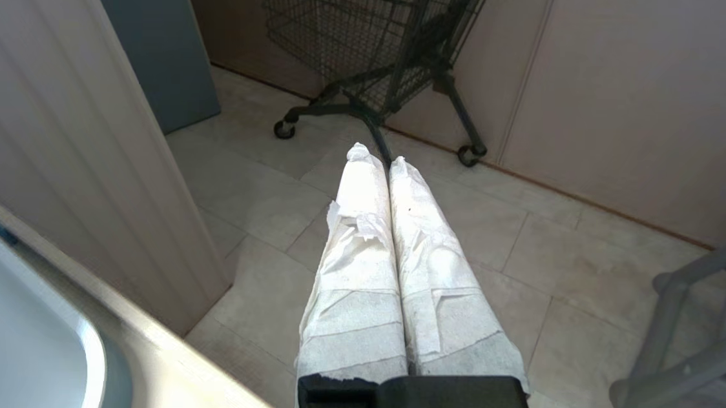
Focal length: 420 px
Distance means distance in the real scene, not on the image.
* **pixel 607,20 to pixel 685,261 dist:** 94 centimeters
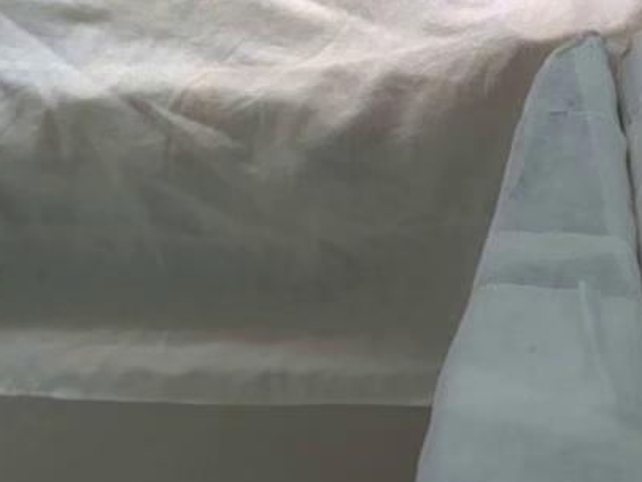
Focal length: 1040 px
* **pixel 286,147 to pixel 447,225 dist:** 13 centimeters
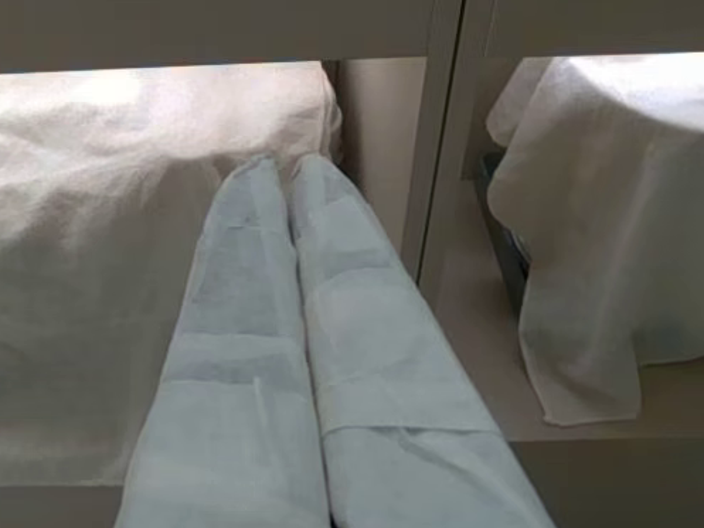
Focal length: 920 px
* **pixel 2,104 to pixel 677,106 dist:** 55 centimeters
